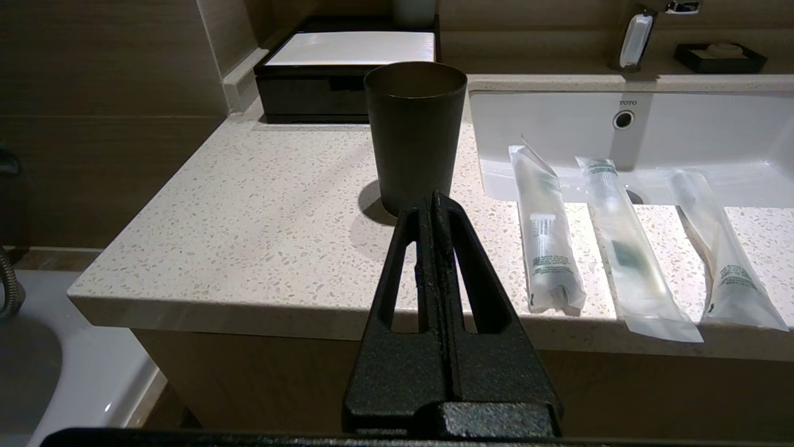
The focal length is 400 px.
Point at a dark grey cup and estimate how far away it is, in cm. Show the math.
Position in the image: (415, 133)
Edge pixels: (373, 143), (459, 130)
Size in pixels = √((459 - 373)² + (143 - 130)²) = 87 px
Real size ≈ 6.8 cm
Distance from the camera = focal length × real size / size in pixels = 400 × 6.8 / 87 = 31.3 cm
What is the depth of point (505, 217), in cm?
35.5
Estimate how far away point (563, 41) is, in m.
0.65
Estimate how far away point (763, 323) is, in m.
0.24
